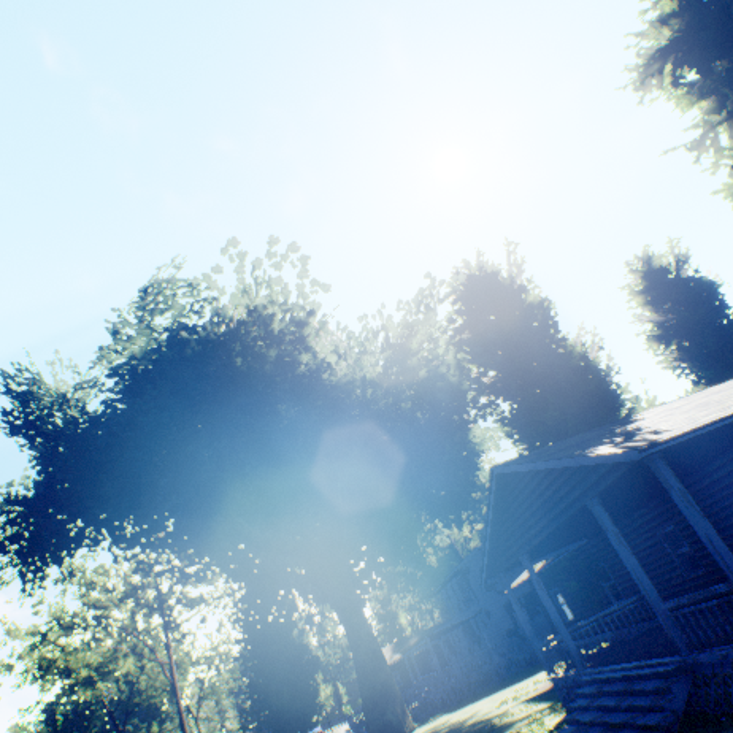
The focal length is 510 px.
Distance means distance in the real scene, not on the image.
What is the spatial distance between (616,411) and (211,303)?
76.9 feet

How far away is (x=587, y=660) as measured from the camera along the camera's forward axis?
1564 cm

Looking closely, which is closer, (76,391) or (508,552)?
(508,552)

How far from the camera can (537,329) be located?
2536cm

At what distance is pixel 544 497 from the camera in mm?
12999

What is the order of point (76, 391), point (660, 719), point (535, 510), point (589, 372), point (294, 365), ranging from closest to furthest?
1. point (660, 719)
2. point (535, 510)
3. point (589, 372)
4. point (294, 365)
5. point (76, 391)

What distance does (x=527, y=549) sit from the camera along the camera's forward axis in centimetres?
1472

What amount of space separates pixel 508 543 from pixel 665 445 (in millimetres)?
8448

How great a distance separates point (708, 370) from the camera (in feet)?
85.6

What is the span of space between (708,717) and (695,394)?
9.50 metres

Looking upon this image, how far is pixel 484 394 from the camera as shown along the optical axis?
82.5 ft

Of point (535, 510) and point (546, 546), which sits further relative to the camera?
point (546, 546)

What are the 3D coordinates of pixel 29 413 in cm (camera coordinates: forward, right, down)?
(2728, -1784, 261)

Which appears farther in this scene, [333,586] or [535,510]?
[333,586]

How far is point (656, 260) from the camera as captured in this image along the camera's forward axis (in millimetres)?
30323

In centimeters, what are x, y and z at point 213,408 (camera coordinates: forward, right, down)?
(2561, -766, 222)

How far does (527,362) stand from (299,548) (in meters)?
17.8

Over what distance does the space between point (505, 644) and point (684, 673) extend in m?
31.1

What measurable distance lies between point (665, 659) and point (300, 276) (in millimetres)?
25920

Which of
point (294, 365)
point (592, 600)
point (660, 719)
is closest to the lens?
point (660, 719)

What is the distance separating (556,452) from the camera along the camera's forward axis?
12249 mm

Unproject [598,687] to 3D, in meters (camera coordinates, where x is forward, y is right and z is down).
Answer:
(11.92, 5.78, 8.01)

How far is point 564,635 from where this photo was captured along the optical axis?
13988 millimetres
